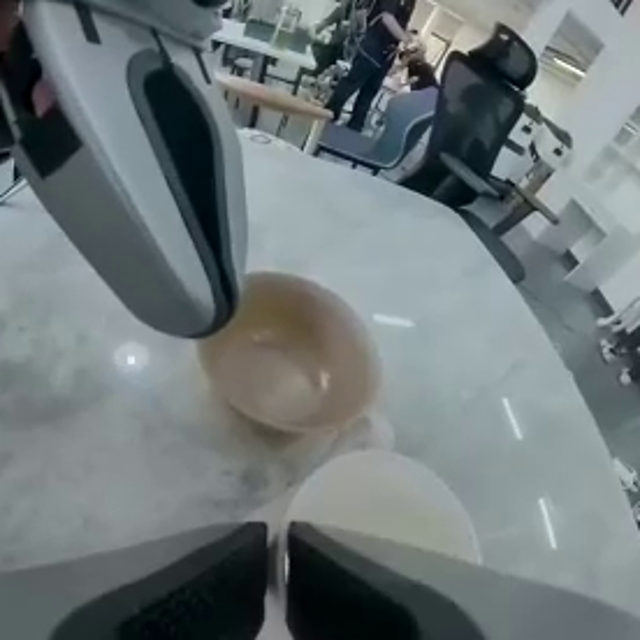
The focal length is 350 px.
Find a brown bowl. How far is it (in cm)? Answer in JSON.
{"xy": [295, 360], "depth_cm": 25.2}
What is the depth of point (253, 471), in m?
0.201
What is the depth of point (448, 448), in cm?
25.7
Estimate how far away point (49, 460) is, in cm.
16.6
